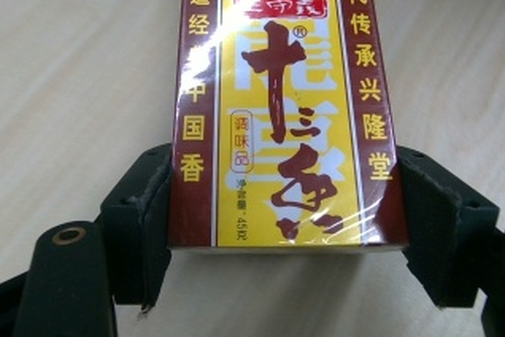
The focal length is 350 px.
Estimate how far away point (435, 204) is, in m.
0.07
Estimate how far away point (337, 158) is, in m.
0.08
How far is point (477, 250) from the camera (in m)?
0.07
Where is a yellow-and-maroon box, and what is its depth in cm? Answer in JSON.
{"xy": [286, 182], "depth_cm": 7.7}
